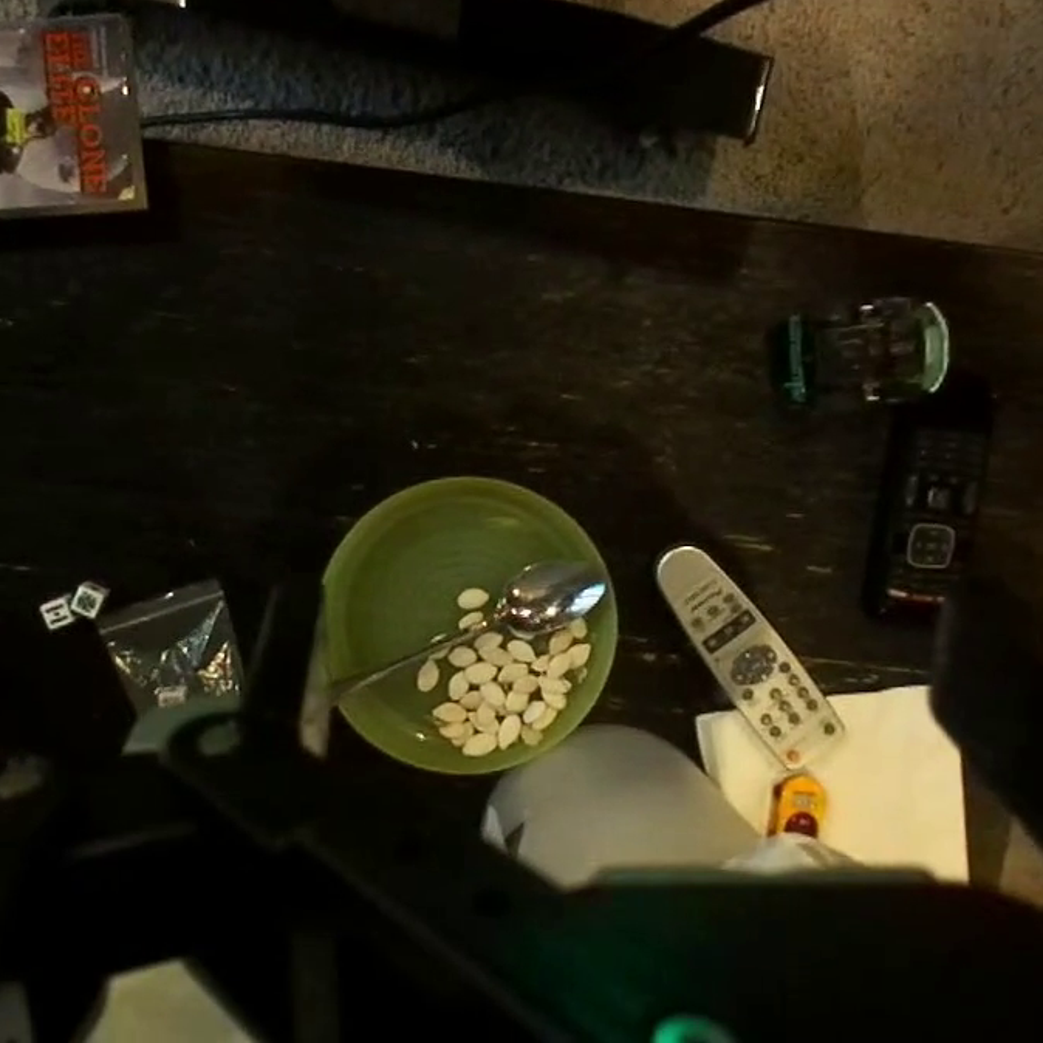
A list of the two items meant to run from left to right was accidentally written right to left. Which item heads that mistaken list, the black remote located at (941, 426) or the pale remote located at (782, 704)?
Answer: The black remote.
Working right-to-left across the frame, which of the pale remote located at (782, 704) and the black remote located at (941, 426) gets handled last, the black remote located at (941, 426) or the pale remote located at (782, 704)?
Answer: The pale remote.
